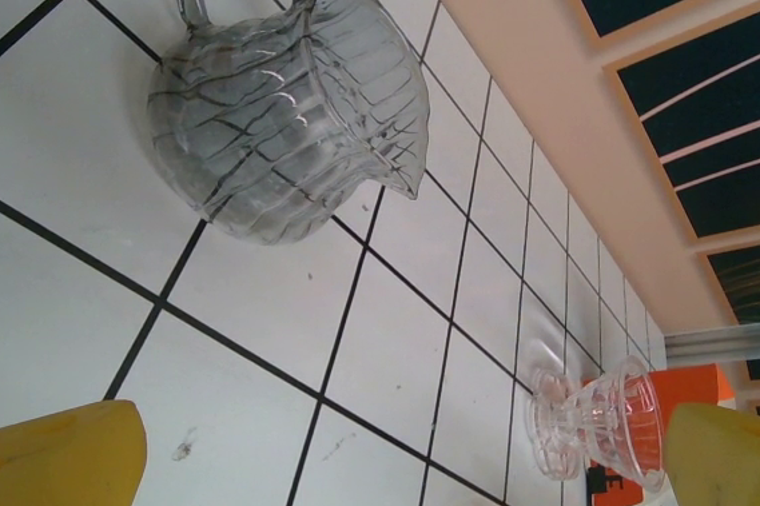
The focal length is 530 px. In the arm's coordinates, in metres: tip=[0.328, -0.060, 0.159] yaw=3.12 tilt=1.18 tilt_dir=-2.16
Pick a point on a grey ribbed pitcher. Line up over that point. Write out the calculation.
Grey ribbed pitcher: at (287, 112)
Going straight down, the gripper lands at: (51, 448)
Error right in the picture ≈ 0.023 m
Error up in the picture ≈ 0.118 m
Picture right, in the arm's axes = (cos(yaw), sin(yaw)) = (cos(3.12), sin(3.12)) = (-1.000, 0.022)
Picture up, in the arm's axes = (-sin(yaw), cos(yaw)) = (-0.022, -1.000)
Move = error right · picture right + error up · picture up = 0.023 · (-1.000, 0.022) + 0.118 · (-0.022, -1.000) = (-0.026, -0.117) m
Goal = tip + move = (0.328, -0.060) + (-0.026, -0.117) = (0.302, -0.177) m
Length of the move = √((-0.026)² + (-0.117)²) = 0.120 m
Lined up to begin with (within 0.02 m)? 0.120 ≥ 0.02, so no
